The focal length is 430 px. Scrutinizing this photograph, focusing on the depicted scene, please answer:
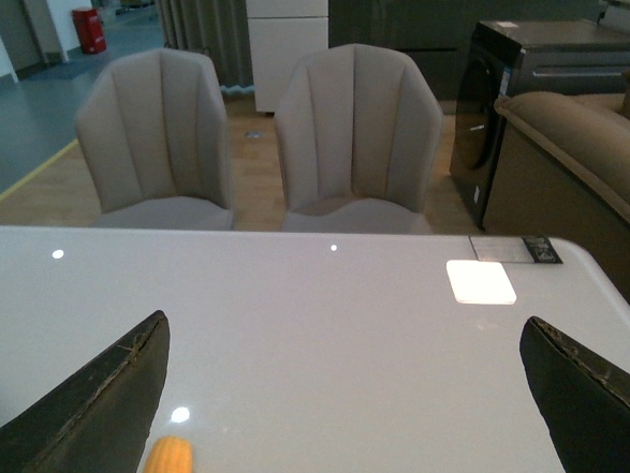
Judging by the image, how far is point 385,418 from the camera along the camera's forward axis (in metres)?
0.477

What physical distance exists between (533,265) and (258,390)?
1.630 feet

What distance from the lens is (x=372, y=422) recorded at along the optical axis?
0.472m

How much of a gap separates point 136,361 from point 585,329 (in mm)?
664

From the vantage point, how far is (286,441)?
1.473 ft

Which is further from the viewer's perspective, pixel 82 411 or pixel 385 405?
pixel 385 405

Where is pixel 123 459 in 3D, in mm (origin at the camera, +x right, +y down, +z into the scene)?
(-36, 42, 80)

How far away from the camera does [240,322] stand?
607 mm

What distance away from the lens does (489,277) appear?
0.684 m

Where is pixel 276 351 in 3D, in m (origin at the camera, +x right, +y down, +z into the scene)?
(-0.051, 0.150, 0.560)

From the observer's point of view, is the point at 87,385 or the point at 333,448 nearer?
the point at 87,385

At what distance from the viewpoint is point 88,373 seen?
76mm

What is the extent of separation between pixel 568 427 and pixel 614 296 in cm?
70.0

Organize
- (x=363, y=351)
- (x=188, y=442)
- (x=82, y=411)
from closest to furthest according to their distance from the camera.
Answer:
1. (x=82, y=411)
2. (x=188, y=442)
3. (x=363, y=351)

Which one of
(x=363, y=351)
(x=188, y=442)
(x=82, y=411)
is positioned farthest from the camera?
(x=363, y=351)

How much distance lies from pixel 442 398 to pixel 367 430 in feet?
0.329

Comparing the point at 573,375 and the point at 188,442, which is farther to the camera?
the point at 188,442

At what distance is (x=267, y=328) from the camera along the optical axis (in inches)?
23.49

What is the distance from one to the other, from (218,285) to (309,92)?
0.616m

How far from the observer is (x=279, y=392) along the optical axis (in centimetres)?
50.4

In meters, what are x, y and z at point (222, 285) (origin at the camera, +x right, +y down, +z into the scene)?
(-0.146, 0.078, 0.676)

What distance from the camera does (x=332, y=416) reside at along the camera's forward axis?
0.478 metres

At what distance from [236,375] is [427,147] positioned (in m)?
0.778
